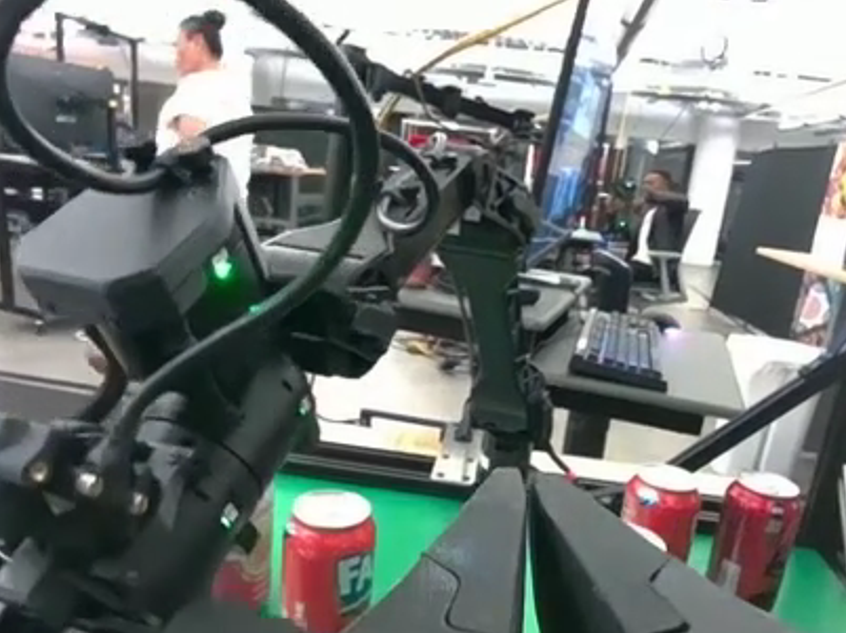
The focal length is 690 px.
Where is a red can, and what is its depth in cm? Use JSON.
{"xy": [329, 528], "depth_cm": 45.7}
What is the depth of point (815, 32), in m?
4.560
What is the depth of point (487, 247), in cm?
54.3
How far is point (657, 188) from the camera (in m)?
4.610
